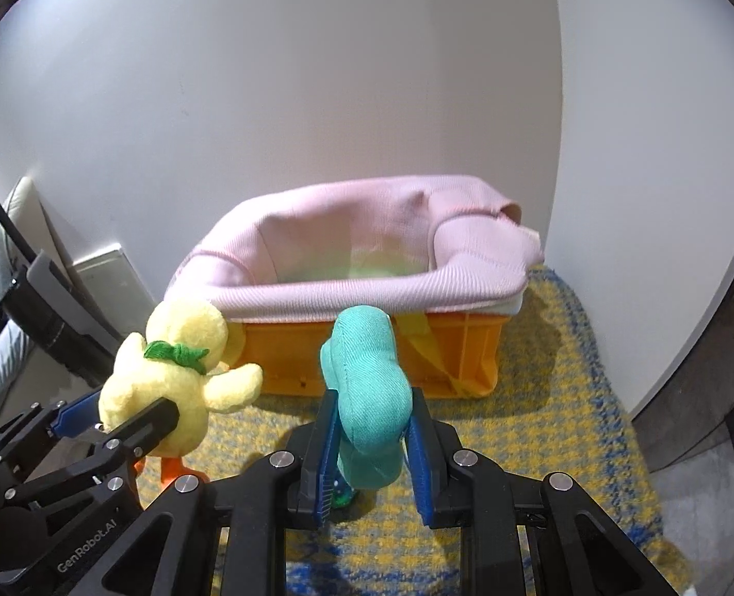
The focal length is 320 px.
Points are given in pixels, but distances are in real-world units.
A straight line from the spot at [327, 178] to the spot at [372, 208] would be 16.7 cm long.
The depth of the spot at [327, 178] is 45.3 cm.
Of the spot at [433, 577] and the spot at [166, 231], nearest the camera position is the spot at [433, 577].
